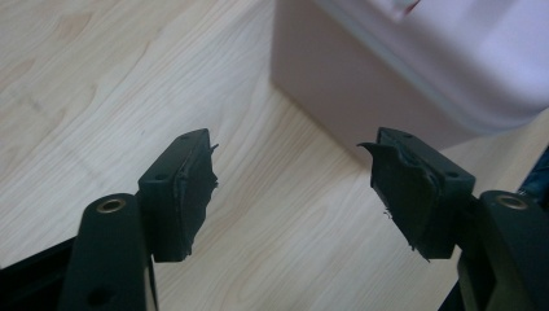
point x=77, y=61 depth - 0.258 meters
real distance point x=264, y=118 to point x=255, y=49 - 0.072 meters
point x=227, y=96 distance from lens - 0.262 meters
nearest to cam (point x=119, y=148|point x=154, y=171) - Point x=154, y=171
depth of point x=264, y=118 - 0.260 meters
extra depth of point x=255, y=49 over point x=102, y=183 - 0.041 meters
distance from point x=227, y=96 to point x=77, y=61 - 0.143 meters
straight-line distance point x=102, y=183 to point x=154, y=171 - 0.193 meters
